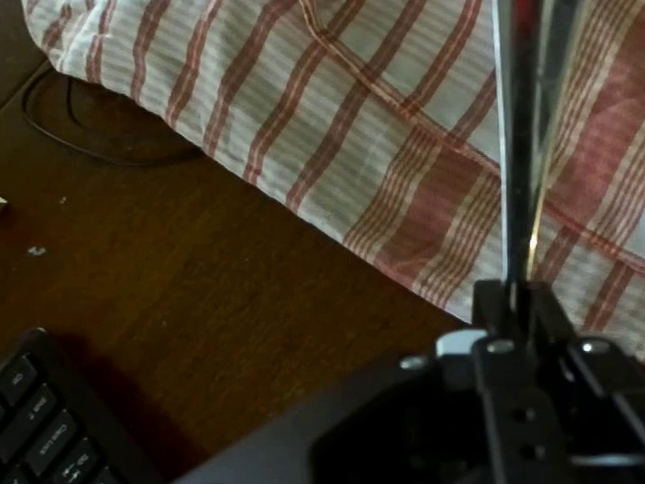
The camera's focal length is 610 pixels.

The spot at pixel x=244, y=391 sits 30.1 cm from the camera.
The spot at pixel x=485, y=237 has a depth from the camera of 27.7 cm.
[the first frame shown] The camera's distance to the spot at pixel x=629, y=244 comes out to 25.5 cm.
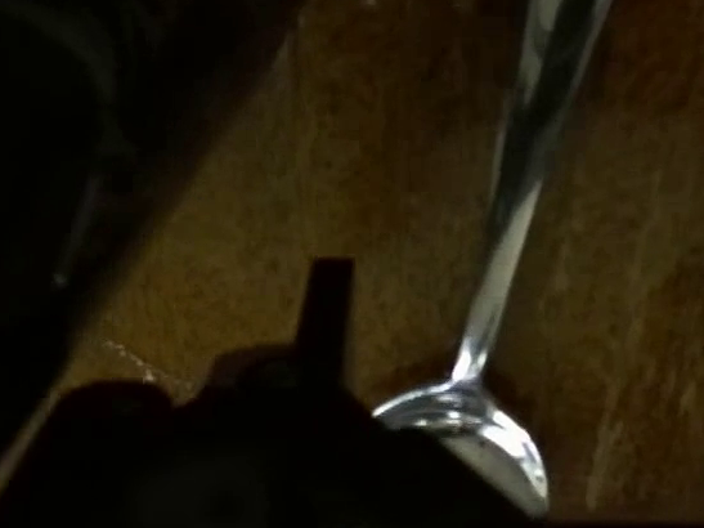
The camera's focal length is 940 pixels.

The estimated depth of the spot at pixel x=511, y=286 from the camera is 17.0 cm.
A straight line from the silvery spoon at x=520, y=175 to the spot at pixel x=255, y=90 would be 4.6 cm long.
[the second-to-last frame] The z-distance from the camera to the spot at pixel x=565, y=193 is 27.1 cm.
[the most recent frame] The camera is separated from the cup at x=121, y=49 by 9.0 cm.
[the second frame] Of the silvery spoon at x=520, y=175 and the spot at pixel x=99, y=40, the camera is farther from the silvery spoon at x=520, y=175.
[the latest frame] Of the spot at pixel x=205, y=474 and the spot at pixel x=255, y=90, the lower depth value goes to the spot at pixel x=205, y=474.
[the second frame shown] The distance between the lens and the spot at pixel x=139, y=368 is 20.1 cm.
